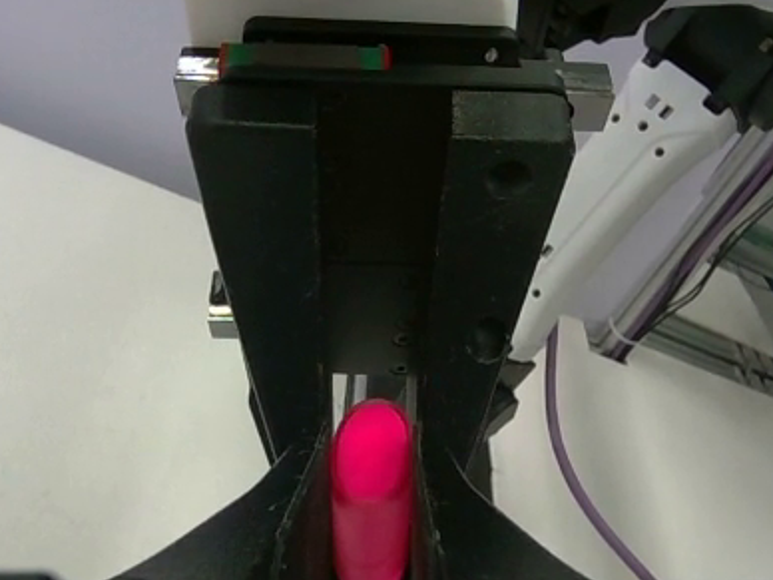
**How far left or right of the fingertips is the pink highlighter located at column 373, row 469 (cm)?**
0.2 centimeters right

